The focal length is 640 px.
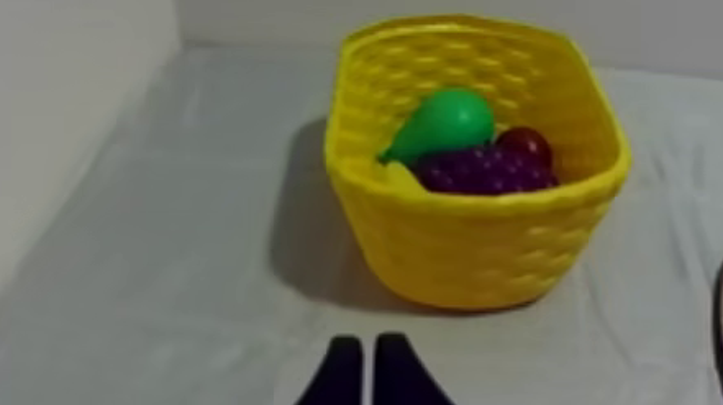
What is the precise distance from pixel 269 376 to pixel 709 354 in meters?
0.289

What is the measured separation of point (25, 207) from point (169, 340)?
195 millimetres

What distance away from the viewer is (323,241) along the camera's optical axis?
476 millimetres

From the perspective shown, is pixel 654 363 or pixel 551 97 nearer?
pixel 654 363

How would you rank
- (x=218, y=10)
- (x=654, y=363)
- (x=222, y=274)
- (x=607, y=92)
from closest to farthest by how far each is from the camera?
(x=654, y=363), (x=222, y=274), (x=607, y=92), (x=218, y=10)

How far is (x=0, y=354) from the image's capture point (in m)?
0.412

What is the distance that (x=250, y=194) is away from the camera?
0.526m

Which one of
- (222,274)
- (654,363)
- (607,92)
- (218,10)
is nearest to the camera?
(654,363)

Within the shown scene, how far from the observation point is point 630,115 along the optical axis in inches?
22.95

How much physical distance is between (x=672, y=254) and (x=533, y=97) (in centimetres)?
17.5

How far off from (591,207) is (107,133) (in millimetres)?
475

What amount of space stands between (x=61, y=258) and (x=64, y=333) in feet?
0.288

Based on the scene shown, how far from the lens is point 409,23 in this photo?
510 mm

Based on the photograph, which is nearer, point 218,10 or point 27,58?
point 27,58

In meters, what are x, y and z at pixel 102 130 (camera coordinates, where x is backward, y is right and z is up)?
(-0.602, -0.261, 0.073)

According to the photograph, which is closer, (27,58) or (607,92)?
(27,58)

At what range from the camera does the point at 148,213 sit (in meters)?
0.523

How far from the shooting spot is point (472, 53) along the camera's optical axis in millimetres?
524

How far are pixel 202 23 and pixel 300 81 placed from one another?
0.604 feet

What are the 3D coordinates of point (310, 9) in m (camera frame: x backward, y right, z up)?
(-0.711, -0.059, 0.224)

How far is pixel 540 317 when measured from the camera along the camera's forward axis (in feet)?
1.342

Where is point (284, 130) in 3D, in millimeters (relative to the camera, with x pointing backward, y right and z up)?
(-594, -72, 68)

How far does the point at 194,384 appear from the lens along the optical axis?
386 millimetres
